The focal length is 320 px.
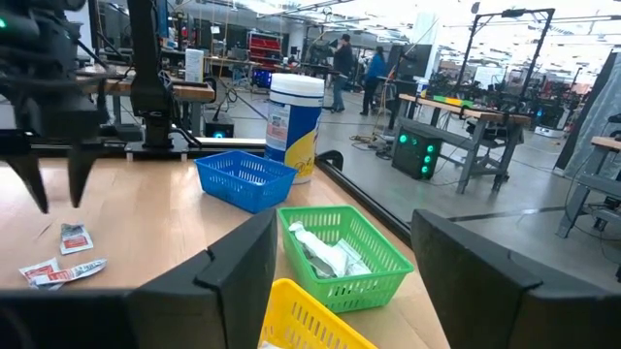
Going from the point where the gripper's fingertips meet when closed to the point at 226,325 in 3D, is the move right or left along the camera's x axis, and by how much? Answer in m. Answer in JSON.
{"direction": "left", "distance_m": 0.028}

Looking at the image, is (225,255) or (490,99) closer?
(225,255)

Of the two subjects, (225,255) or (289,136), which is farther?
(289,136)

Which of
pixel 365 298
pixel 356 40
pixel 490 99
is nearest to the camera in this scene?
pixel 365 298

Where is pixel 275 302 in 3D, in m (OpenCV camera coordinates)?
(-0.032, 0.113, 0.278)

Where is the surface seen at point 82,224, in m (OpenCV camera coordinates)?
(-0.312, 0.067, 0.426)

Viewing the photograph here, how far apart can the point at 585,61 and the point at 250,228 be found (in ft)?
17.070

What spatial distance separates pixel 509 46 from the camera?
11.709ft

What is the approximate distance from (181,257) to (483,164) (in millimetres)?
3465

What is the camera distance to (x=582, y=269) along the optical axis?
193.0 cm

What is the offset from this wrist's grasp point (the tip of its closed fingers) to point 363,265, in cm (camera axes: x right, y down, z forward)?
(5.6, 9.7, 29.8)

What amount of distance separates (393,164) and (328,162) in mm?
2651

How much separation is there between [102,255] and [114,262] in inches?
0.92

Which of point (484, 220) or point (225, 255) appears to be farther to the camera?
point (484, 220)

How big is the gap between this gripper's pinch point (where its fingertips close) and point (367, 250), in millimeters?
322

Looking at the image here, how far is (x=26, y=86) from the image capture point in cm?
30.4

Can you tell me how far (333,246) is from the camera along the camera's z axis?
451mm

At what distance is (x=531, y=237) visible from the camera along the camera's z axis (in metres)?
2.232

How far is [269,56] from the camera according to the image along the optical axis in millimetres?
4013

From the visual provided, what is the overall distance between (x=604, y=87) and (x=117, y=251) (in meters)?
4.297

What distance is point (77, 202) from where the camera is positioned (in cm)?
37.1

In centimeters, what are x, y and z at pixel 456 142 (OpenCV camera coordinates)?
(133.9, -30.1, 290.5)

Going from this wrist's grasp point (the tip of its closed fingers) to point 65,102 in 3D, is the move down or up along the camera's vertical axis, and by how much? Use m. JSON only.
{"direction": "up", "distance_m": 0.095}

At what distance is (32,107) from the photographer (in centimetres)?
31.0

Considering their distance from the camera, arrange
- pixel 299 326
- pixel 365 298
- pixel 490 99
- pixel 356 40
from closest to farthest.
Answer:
pixel 299 326 < pixel 365 298 < pixel 490 99 < pixel 356 40

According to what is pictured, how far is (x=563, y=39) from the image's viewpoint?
383.4cm

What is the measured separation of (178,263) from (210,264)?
358 millimetres
